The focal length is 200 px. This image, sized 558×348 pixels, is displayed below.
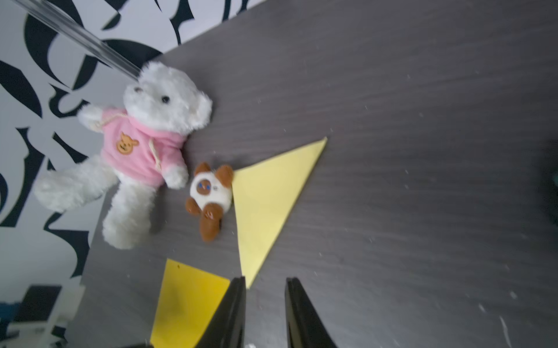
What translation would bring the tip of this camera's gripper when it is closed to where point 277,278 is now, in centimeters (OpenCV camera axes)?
(0.9, 6.5, 14.1)

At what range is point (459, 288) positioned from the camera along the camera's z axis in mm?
157

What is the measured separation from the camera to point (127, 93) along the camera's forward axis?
1.011 feet

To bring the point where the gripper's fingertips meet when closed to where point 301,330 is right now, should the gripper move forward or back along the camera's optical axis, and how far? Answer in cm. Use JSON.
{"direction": "back", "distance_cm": 2.9}

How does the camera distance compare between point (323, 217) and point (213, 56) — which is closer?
point (323, 217)

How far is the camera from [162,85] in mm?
325

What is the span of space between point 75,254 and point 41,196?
326 mm

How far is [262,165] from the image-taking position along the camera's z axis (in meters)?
0.271

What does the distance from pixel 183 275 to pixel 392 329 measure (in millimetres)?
288

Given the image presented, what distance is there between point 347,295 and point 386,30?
11.54 inches

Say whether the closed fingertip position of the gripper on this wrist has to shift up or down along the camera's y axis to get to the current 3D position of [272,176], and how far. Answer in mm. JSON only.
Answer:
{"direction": "up", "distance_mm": 50}

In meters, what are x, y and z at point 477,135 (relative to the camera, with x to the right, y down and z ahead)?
(0.188, -0.033, 0.174)

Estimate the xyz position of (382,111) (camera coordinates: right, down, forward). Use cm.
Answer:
(12.9, -6.8, 22.1)

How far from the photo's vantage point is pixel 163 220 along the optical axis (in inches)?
14.87

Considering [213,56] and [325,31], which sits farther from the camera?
[213,56]

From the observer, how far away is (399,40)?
232 millimetres

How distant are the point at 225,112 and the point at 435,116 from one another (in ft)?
1.001

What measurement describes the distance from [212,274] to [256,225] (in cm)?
10.3

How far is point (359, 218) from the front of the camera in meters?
0.207

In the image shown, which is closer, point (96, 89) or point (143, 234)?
point (143, 234)

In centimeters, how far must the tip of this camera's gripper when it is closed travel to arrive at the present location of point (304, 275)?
14.3

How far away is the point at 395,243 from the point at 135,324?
1.428ft

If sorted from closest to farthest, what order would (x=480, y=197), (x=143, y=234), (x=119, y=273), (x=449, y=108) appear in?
(x=480, y=197)
(x=449, y=108)
(x=143, y=234)
(x=119, y=273)

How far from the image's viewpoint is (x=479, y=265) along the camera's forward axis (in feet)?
0.508

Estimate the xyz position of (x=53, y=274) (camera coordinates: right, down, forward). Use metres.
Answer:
(-0.550, 0.235, 0.496)

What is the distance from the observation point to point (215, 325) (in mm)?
67

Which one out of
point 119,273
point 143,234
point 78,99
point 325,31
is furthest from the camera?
point 78,99
